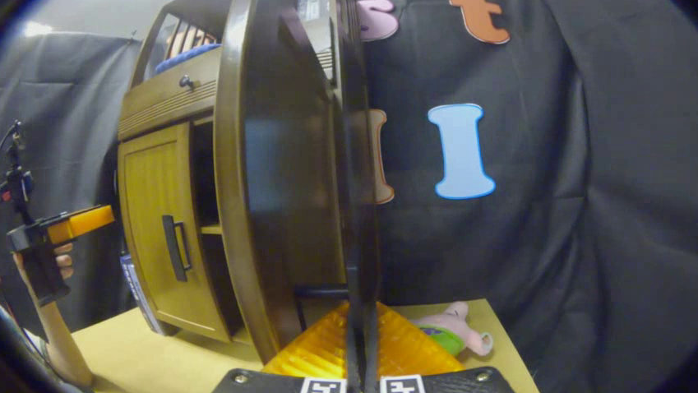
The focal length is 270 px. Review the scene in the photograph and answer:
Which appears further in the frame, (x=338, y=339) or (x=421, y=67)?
(x=421, y=67)

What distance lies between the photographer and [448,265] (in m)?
0.671

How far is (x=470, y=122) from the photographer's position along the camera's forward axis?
2.087 ft

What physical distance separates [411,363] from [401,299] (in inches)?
27.55

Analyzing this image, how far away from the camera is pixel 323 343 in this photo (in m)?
0.091

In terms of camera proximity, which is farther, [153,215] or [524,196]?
[524,196]

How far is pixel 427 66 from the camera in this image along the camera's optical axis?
0.660 m

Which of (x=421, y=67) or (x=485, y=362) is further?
(x=421, y=67)

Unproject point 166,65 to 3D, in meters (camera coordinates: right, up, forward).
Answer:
(-0.414, 0.330, 0.410)

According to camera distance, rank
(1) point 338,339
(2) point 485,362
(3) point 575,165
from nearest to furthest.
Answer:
1. (1) point 338,339
2. (2) point 485,362
3. (3) point 575,165

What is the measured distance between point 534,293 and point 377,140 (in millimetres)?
723

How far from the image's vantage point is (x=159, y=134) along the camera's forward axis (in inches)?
15.55

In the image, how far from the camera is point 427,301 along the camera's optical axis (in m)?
0.693

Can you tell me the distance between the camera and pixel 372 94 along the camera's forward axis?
69.2 centimetres

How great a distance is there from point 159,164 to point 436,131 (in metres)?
0.662

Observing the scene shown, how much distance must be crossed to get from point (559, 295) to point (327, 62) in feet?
3.138

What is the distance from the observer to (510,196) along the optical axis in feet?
2.040

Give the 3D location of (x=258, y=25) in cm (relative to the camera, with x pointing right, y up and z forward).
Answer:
(-4.5, 9.3, 9.6)

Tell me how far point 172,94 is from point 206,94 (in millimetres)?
102

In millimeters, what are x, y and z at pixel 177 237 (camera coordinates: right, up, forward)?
(-320, -85, 407)

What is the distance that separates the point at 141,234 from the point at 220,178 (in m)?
0.546

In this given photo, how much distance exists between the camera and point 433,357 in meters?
0.076

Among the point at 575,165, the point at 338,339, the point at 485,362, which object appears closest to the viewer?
the point at 338,339
